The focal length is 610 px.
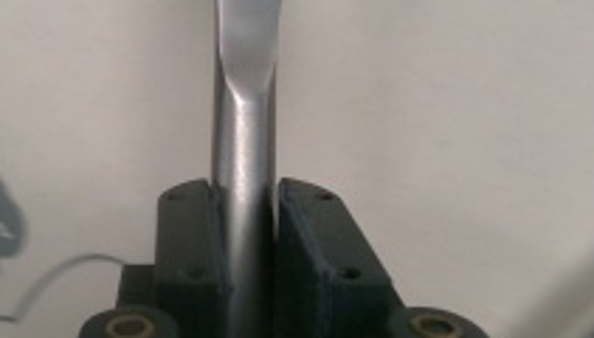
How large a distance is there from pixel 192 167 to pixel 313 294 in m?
0.086

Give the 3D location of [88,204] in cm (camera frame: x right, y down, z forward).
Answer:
(-5.3, 0.9, 15.0)

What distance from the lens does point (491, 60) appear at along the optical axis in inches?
6.50

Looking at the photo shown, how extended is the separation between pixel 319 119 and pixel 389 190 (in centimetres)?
2.5

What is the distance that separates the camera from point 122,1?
0.163 meters

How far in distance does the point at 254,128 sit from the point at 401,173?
6.8 cm

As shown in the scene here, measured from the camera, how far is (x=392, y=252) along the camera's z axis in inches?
6.02

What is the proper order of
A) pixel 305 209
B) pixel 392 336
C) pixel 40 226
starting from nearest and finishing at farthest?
pixel 392 336 < pixel 305 209 < pixel 40 226

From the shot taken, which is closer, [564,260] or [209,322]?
[209,322]

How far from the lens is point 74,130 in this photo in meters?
0.154

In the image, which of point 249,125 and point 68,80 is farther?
point 68,80

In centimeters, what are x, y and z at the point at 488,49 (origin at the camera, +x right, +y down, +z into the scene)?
(4.7, -3.0, 16.6)

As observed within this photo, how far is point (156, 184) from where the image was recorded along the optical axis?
0.501 ft

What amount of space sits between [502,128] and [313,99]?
4.6 cm

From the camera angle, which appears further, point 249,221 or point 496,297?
point 496,297

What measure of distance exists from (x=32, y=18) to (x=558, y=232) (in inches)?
5.70

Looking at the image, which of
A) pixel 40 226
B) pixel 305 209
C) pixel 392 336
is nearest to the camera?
pixel 392 336

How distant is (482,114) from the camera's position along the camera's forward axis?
0.162 m

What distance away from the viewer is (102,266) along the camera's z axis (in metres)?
0.147

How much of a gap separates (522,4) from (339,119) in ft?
0.181

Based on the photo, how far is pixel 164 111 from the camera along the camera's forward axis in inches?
6.18

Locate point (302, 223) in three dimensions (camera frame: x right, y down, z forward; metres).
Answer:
(0.000, 0.008, 0.086)

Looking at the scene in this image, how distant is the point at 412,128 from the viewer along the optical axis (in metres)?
0.160
